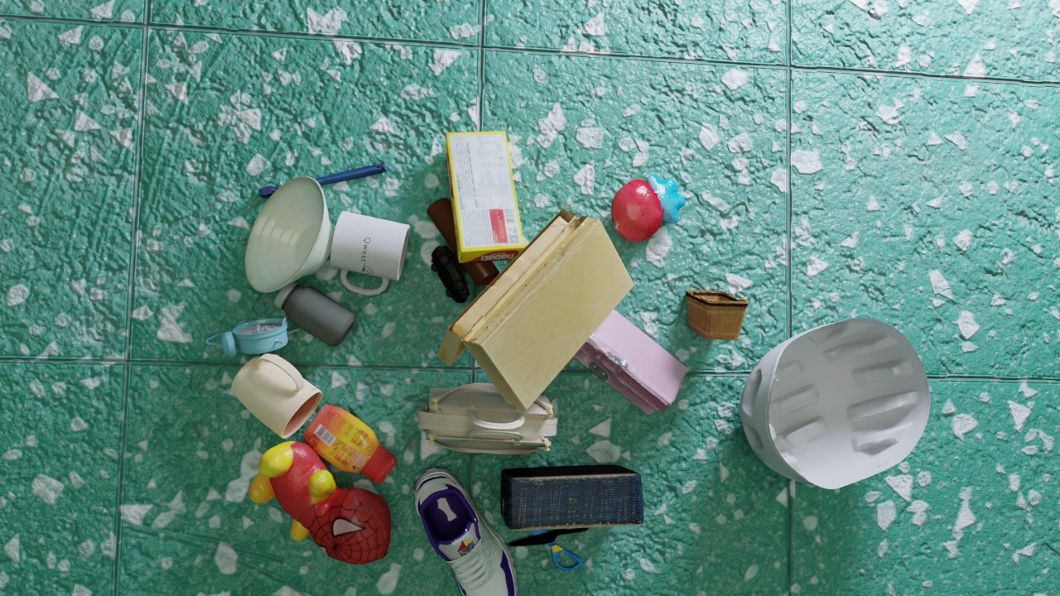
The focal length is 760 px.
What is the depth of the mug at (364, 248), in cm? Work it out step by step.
Opposite edges: (376, 217), (359, 294)
Physical size ≈ 11.5 cm
Size in the image = √((376 - 359)² + (294 - 217)²) = 79 px
Distance = focal length × physical size / size in the image = 760 × 11.5 / 79 = 110.6 cm
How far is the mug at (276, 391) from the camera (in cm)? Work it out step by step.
Opposite edges: (244, 364), (307, 421)
Physical size ≈ 11.9 cm
Size in the image = √((307 - 244)² + (421 - 364)²) = 85 px
Distance = focal length × physical size / size in the image = 760 × 11.9 / 85 = 106.4 cm
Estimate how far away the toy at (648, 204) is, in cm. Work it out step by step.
Opposite edges: (613, 223), (678, 186)
Physical size ≈ 11.5 cm
Size in the image = √((678 - 613)² + (223 - 186)²) = 75 px
Distance = focal length × physical size / size in the image = 760 × 11.5 / 75 = 116.5 cm
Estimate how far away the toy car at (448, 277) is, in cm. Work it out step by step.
Opposite edges: (435, 247), (466, 301)
Physical size ≈ 9.2 cm
Size in the image = √((466 - 435)² + (301 - 247)²) = 62 px
Distance = focal length × physical size / size in the image = 760 × 9.2 / 62 = 112.8 cm
